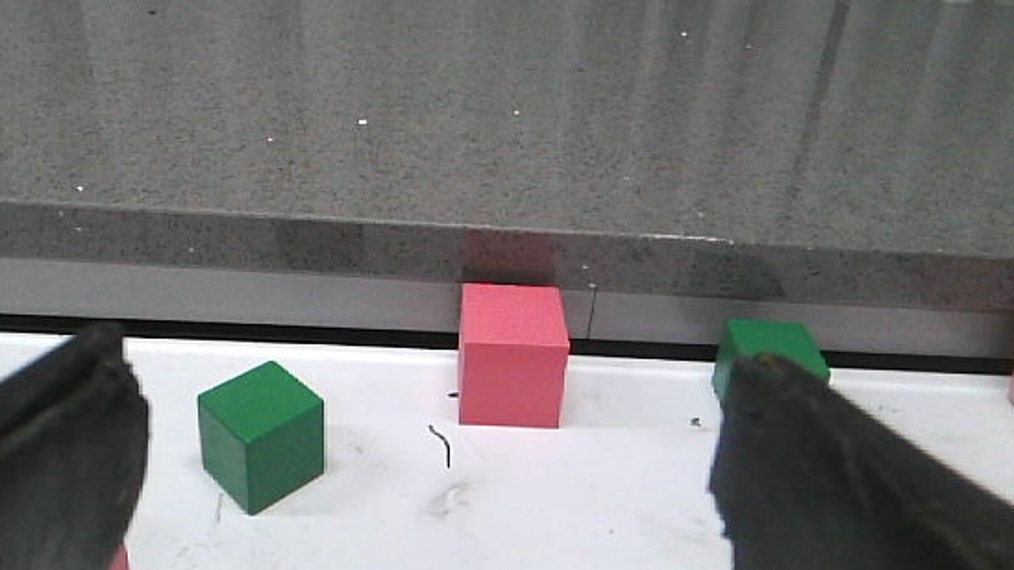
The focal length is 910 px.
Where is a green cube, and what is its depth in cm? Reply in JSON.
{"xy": [261, 432], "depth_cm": 44.8}
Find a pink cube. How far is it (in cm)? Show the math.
Location: (513, 337)
Edges: (510, 424), (517, 287)
Span in pixels = √((517 - 510)² + (424 - 287)²) = 137 px
Physical span ≈ 8.0 cm
Depth = focal length · physical span / span in pixels = 910 · 8.0 / 137 = 53.1 cm
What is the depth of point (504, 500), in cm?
48.3
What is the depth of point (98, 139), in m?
0.628
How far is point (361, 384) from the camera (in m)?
0.560
